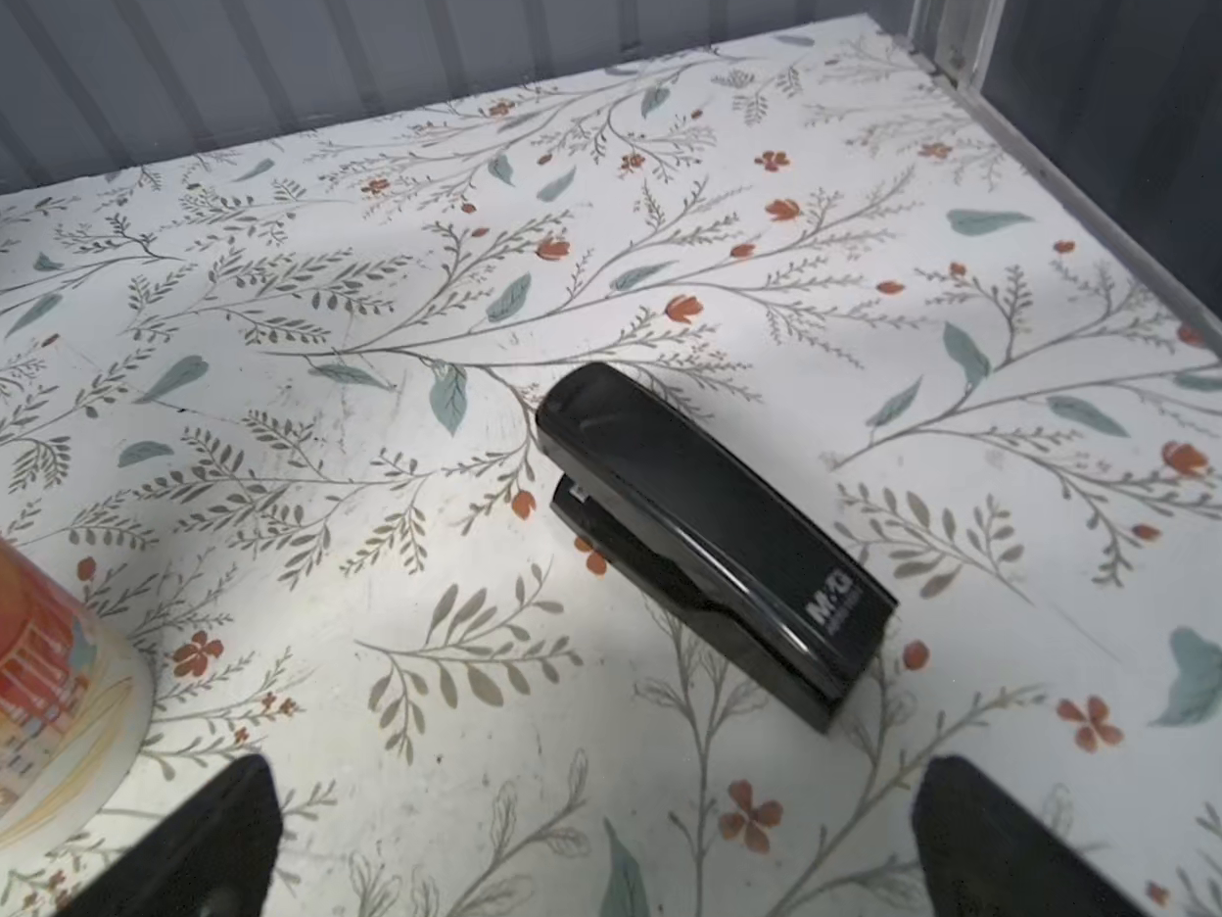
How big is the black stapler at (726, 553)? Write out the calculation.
True size: about 10.1 cm
Edges: (542, 403), (864, 667)
Size in the image = sqrt((864 - 542)^2 + (667 - 403)^2) = 416 px
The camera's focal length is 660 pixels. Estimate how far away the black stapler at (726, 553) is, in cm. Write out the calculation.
Distance = focal length * true size / size in the image = 660 * 10.1 / 416 = 16.0 cm
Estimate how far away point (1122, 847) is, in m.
0.144
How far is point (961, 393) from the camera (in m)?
0.229
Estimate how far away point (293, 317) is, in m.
0.308
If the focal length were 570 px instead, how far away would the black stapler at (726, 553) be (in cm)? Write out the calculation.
Distance = focal length * true size / size in the image = 570 * 10.1 / 416 = 13.8 cm
